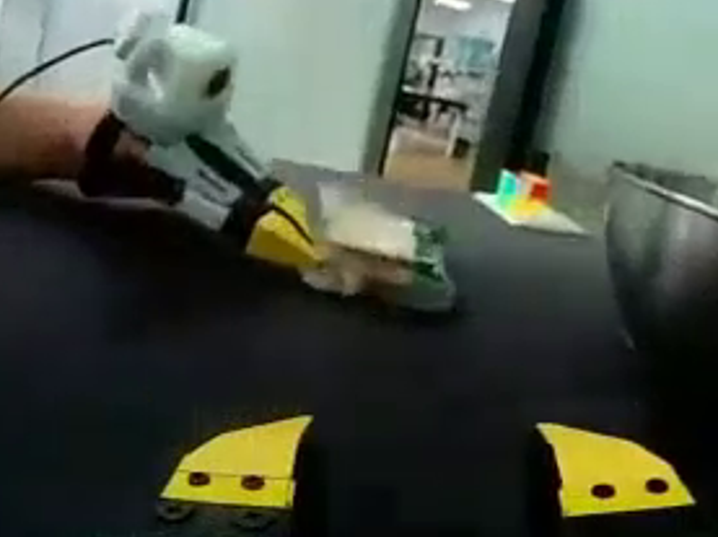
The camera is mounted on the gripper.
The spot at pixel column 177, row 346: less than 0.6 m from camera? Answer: yes
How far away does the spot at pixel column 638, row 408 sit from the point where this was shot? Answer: 25.6 cm
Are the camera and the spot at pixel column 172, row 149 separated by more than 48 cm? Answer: no
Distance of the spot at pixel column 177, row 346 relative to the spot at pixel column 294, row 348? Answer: 5.9 cm
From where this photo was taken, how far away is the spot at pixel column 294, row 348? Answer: 27.6 cm
